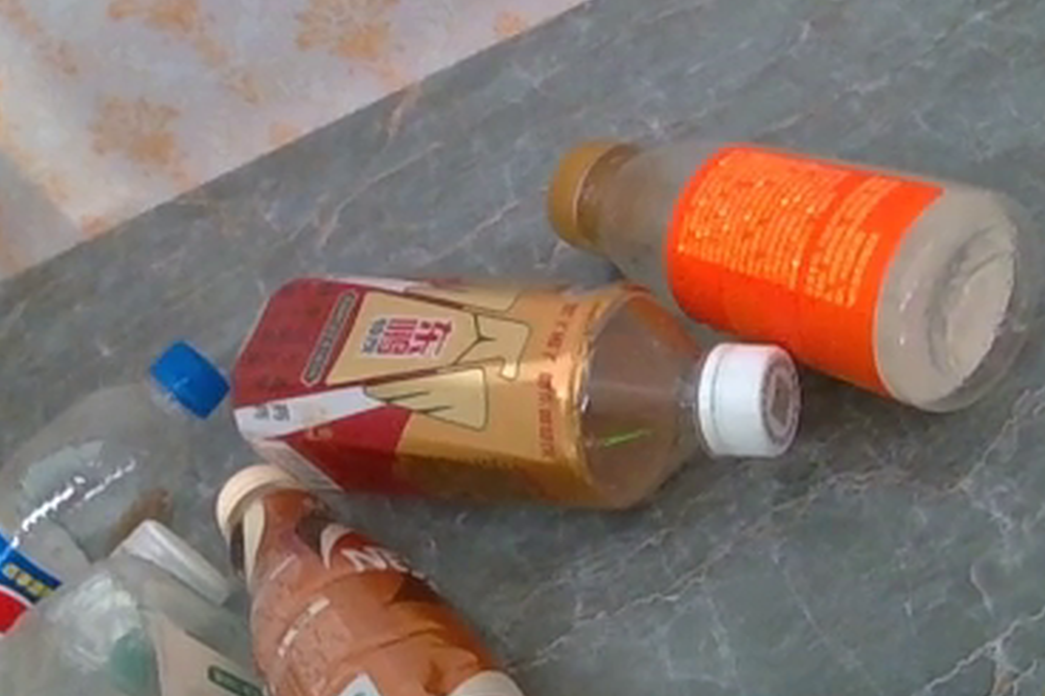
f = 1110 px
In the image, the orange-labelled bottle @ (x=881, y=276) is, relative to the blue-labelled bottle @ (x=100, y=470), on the right.
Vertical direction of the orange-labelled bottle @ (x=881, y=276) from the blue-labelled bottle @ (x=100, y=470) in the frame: up
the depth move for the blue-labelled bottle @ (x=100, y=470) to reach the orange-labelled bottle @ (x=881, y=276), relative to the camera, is closer
